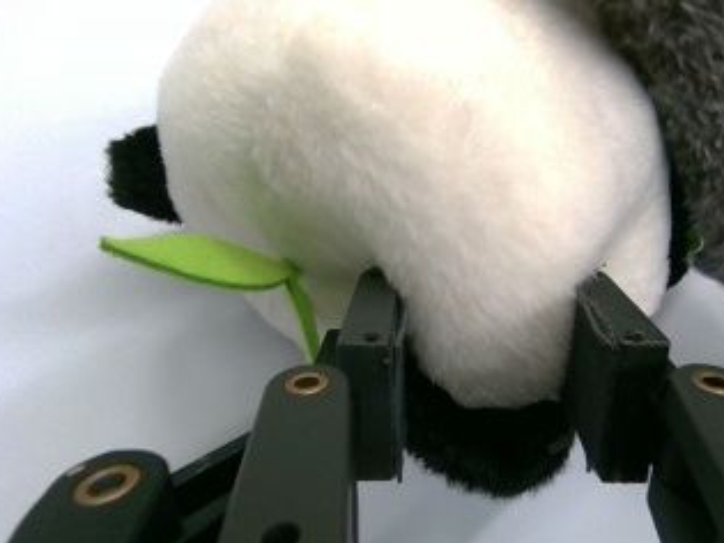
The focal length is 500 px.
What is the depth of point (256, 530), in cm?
4.5
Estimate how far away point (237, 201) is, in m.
0.099
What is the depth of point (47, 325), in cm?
14.0
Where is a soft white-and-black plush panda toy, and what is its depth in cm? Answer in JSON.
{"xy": [410, 173], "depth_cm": 8.2}
